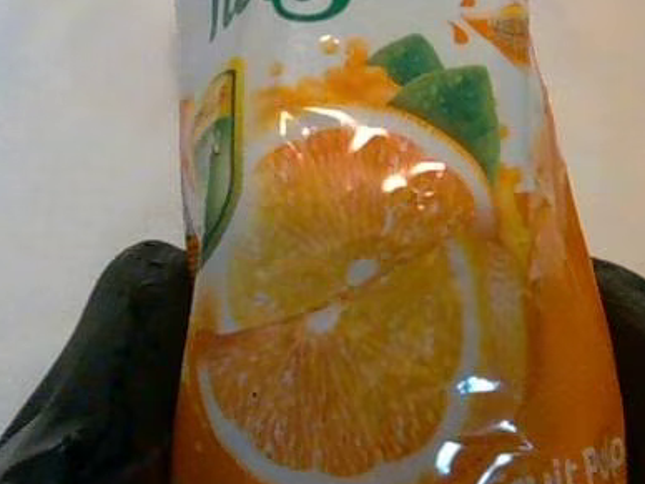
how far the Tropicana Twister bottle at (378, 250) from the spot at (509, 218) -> ~13 mm
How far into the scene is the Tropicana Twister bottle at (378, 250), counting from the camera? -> ~64 mm
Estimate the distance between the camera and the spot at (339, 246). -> ~64 mm
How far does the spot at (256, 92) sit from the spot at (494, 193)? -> ~26 mm
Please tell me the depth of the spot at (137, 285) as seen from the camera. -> ~78 mm
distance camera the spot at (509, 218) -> ~65 mm
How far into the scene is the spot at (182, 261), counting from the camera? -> ~83 mm
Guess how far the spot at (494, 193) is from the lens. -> ~65 mm
